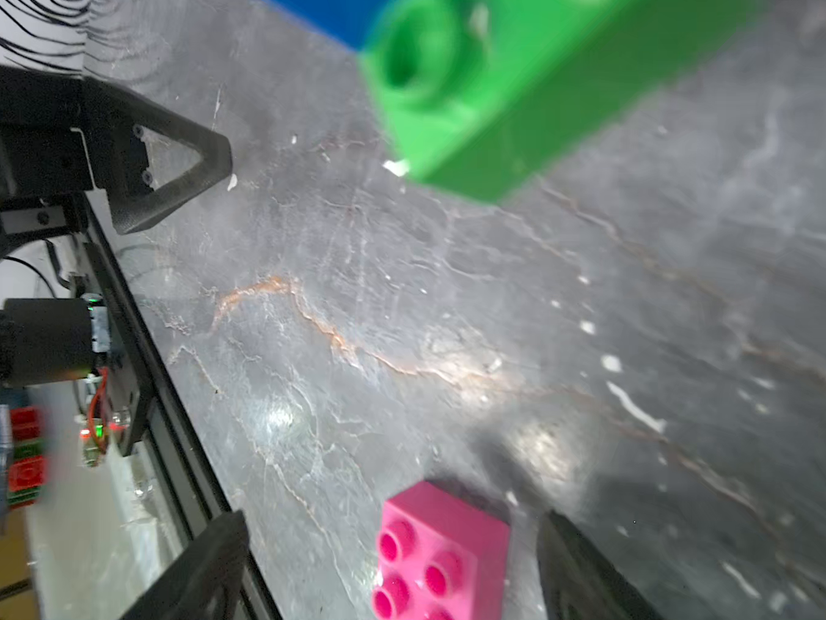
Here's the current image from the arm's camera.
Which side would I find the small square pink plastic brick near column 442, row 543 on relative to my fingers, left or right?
Right
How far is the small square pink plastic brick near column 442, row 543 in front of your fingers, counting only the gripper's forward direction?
~8 mm
